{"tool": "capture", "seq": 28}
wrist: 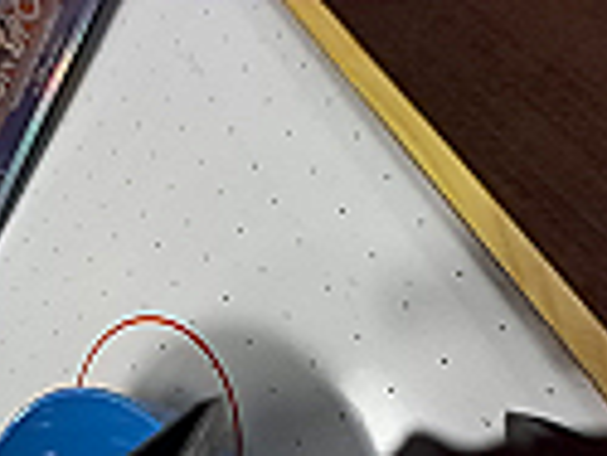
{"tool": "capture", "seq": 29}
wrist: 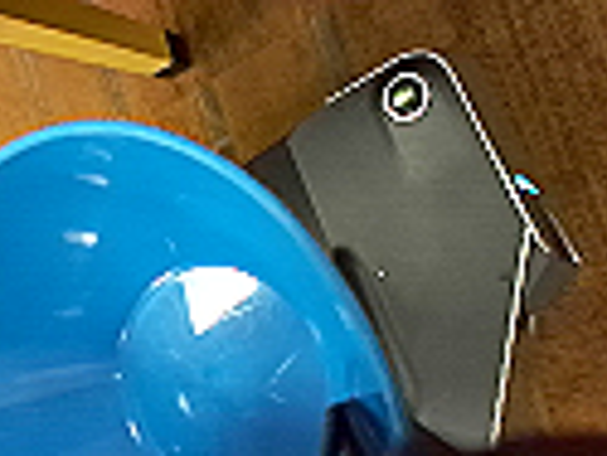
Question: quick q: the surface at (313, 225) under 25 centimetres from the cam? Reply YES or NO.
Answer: NO

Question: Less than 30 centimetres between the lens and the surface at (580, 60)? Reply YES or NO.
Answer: NO

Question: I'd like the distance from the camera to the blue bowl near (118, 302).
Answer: 18.4 centimetres

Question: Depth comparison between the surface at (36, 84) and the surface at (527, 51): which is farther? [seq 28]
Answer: the surface at (527, 51)

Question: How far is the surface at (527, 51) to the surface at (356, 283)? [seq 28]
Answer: 91.0 centimetres

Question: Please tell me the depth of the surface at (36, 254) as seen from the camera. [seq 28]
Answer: 30.1 centimetres

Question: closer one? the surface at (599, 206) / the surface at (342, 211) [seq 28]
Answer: the surface at (342, 211)

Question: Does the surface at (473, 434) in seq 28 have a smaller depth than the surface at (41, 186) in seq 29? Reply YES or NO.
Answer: NO

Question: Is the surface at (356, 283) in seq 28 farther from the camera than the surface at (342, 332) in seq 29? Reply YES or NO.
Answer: YES

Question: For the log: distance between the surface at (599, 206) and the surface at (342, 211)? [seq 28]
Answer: 80.2 centimetres

